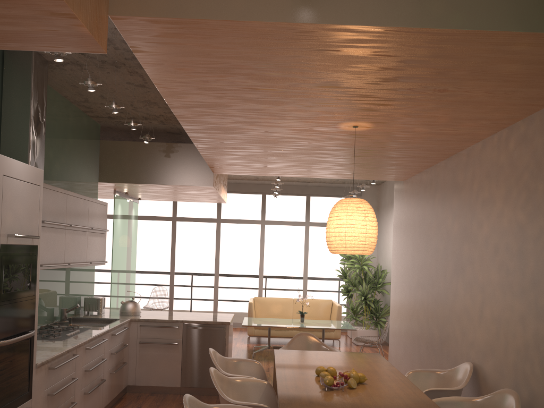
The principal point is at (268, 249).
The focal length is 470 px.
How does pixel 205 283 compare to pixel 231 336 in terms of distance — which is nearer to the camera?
pixel 231 336

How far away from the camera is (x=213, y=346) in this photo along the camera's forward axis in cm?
564

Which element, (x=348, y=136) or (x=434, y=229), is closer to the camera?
(x=348, y=136)

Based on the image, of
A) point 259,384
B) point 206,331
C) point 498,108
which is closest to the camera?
point 498,108

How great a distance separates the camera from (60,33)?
6.33 ft

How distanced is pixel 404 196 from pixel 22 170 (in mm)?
4746

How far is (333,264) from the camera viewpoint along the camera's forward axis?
1079 centimetres

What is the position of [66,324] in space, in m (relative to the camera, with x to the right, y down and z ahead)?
(-2.25, 0.83, 5.21)

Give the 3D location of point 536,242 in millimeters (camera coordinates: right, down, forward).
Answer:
(1823, -48, 3194)

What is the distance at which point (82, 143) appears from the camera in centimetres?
577

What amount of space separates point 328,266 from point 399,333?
4.54 meters

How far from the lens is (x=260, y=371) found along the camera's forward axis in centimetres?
452

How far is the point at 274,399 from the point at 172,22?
9.35ft

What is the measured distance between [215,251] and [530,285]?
8121 millimetres

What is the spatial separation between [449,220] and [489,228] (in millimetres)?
857

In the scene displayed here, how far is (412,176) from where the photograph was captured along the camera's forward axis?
6.00m

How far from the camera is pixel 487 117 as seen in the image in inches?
135

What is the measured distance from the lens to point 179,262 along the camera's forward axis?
35.3 ft

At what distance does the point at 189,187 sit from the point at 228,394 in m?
3.55

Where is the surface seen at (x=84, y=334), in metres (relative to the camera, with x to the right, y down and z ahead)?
(-1.77, 0.82, 4.51)

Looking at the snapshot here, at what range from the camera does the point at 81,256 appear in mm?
4905

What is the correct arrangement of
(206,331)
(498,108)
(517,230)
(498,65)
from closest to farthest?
1. (498,65)
2. (498,108)
3. (517,230)
4. (206,331)
